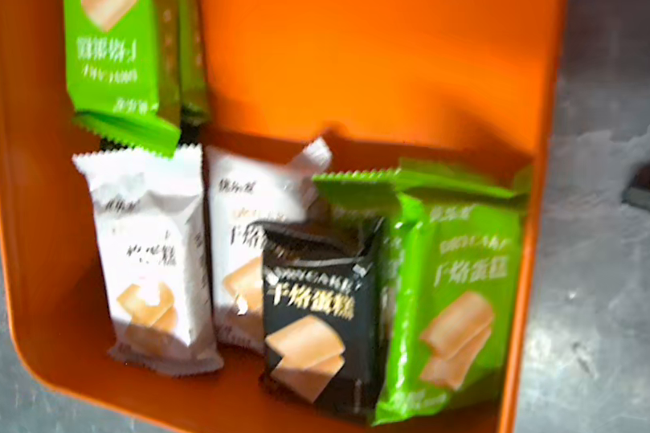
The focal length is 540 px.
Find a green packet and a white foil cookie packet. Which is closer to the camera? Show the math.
Green packet: at (452, 247), depth ~ 17.1 cm
White foil cookie packet: at (147, 189), depth ~ 21.2 cm
Depths: 17.1 < 21.2
Answer: green packet
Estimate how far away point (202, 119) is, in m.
0.216
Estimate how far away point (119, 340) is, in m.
0.225
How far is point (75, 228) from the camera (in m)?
0.231
